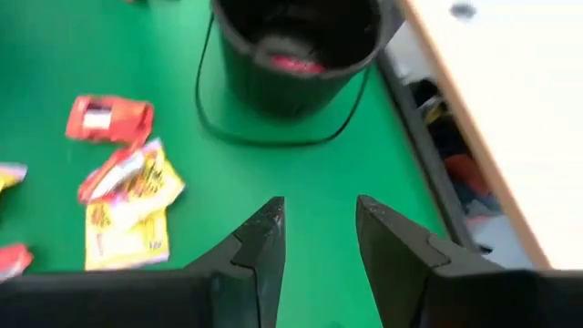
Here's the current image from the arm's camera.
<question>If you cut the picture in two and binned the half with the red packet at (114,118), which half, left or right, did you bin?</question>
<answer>left</answer>
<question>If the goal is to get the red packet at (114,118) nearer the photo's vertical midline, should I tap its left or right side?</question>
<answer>left</answer>
